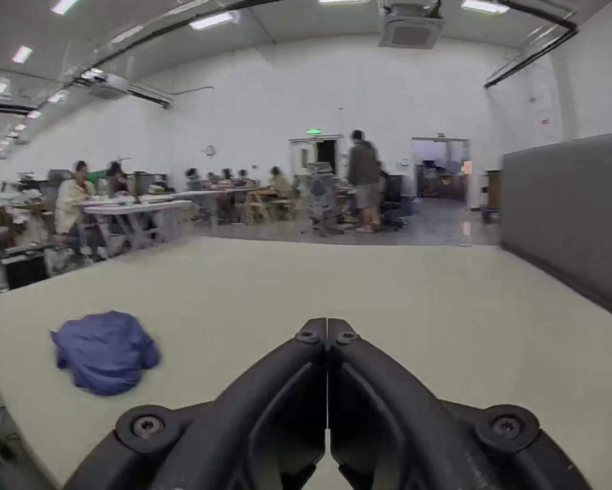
> Give me the range from the camera to the point at 438,194. [m]
about 6.44 m
> What's the length of the vector from the point at 184,159 to the point at 442,181 (m)?
about 8.05 m
> In this picture, how far from the camera is the point at 201,287 (m)?
about 0.86 m
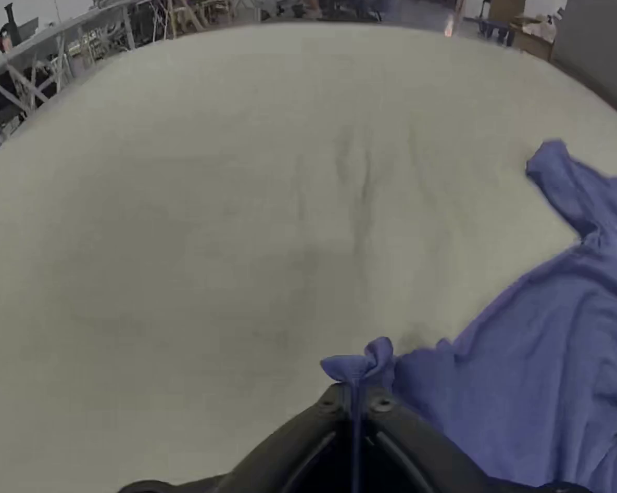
> Give me the range from the camera to the point at 138,164. [m]
about 0.35 m
> What's the length of the vector from the point at 138,164 to the point at 347,327 (m)?
about 0.34 m
> In this picture, how far from the camera is the point at 138,258 (m)?
about 0.25 m
